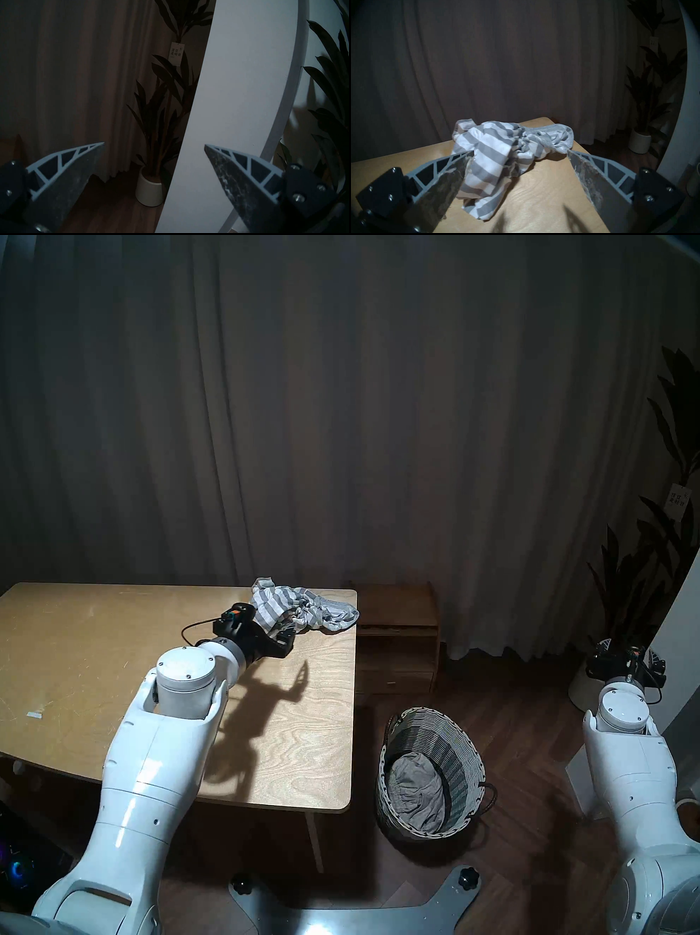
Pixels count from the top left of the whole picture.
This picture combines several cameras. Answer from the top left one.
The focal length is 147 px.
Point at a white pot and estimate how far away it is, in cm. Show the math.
Position in the image: (149, 191)
Endpoints: (136, 184), (162, 189)
Span in the image = √((162 − 136)² + (189 − 184)²) = 26 px
Actual span ≈ 17.6 cm
Depth = focal length × actual span / span in the image = 147 × 17.6 / 26 = 99.5 cm
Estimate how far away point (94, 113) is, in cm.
93.5
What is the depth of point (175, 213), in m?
0.470
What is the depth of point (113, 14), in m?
0.824
